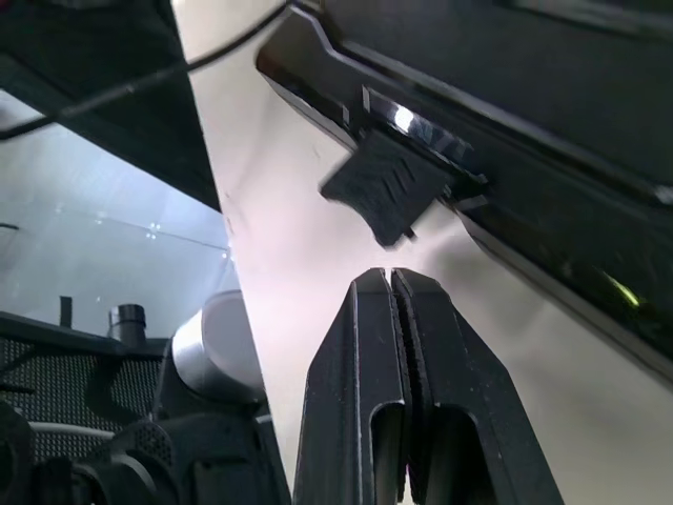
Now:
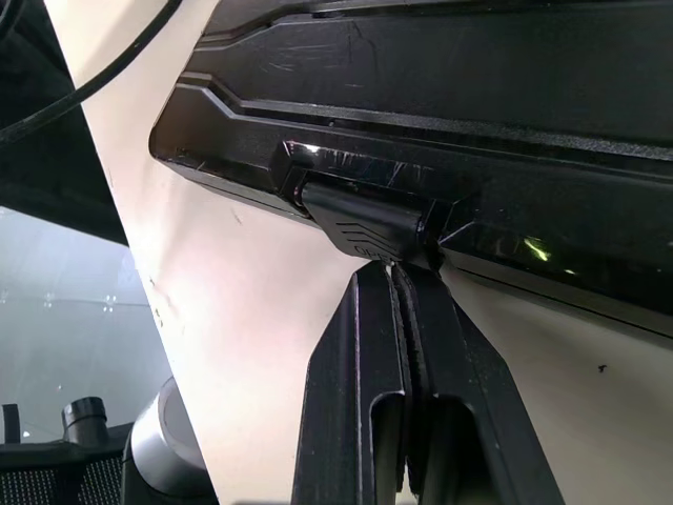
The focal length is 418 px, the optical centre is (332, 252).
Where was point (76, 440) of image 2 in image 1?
[119, 338]
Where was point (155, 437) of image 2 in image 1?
[195, 342]
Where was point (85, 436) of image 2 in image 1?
[127, 336]
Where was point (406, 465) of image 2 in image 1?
on the gripper
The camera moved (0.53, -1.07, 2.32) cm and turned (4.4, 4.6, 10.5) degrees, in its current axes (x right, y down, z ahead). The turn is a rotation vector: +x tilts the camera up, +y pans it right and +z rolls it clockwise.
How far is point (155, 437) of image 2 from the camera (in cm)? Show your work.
Match in image 1: (195, 342)
Lens distortion: small
With the camera's turn undone = (195, 342) rotated by (-4.4, -4.6, -10.5) degrees = (176, 407)
Disparity in y = 407 - 437 = -30 px
Pixels from centre = 407 - 252 = 155 px
Depth = (focal length * move down - pixels from centre * move ahead) / disparity = (418 * (-1.07) - 155 * 2.32) / (-30) = (-447.26 - 359.6) / (-30) = -806.86 / (-30) = 26.9 cm
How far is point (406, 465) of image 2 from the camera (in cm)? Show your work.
Match in image 1: it moves with the camera, so can't triangulate
Estimated depth ~ 6.6 cm
